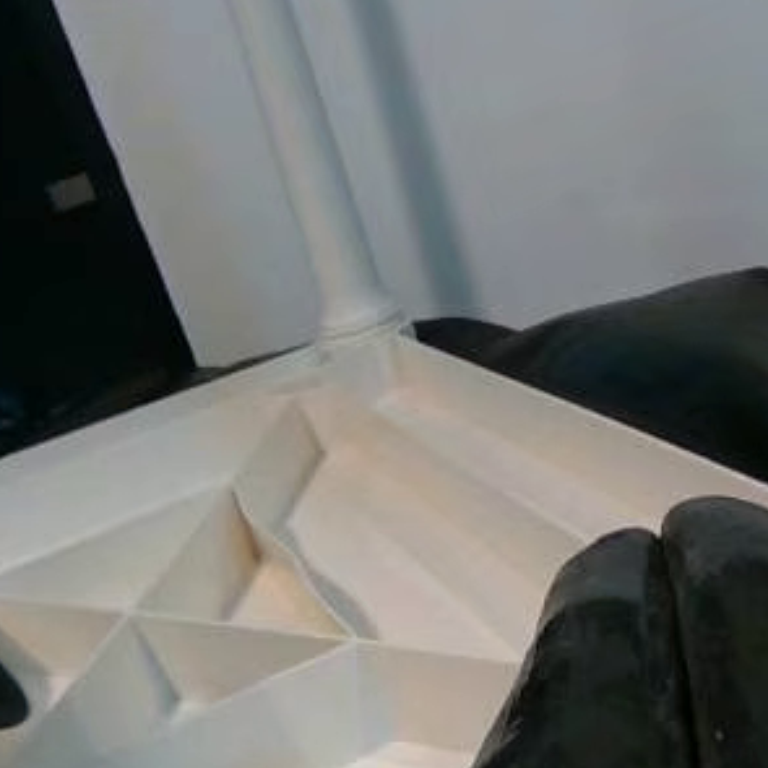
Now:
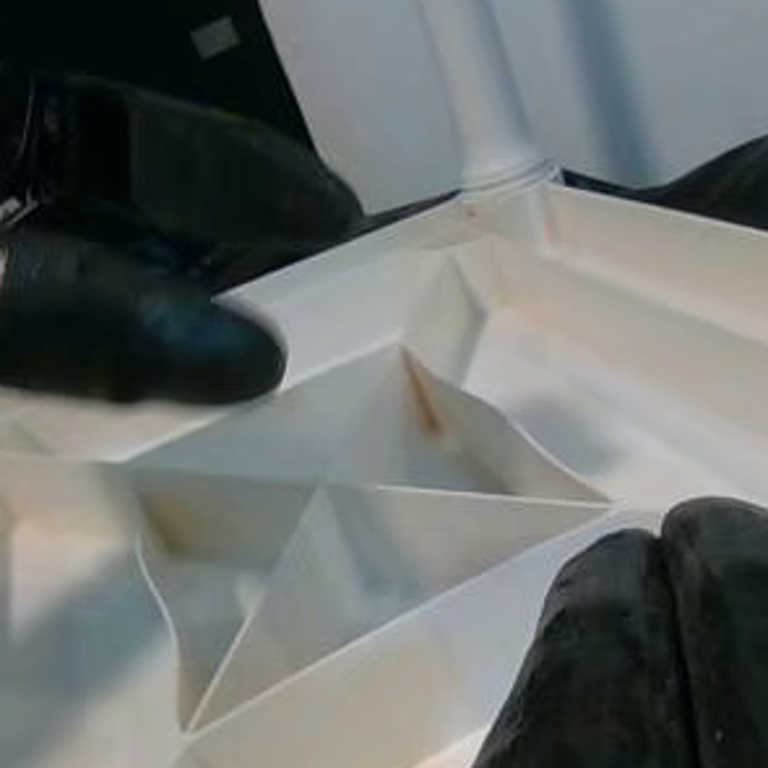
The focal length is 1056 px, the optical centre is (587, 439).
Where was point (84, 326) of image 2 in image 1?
moved
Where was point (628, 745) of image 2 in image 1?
on the gripper
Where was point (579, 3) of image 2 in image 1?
[431, 170]
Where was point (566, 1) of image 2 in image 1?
[419, 167]
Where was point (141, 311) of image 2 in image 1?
moved
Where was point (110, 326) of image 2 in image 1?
moved
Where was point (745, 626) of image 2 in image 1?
on the gripper
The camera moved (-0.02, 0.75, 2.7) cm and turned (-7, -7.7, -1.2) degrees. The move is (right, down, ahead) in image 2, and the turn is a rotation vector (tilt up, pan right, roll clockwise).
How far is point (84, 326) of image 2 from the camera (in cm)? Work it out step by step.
Match in image 1: it moved, so can't triangulate
Depth by eye ≈ 14.3 cm
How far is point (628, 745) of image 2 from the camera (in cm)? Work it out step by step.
Match in image 1: it moves with the camera, so can't triangulate
Depth by eye ≈ 6.5 cm
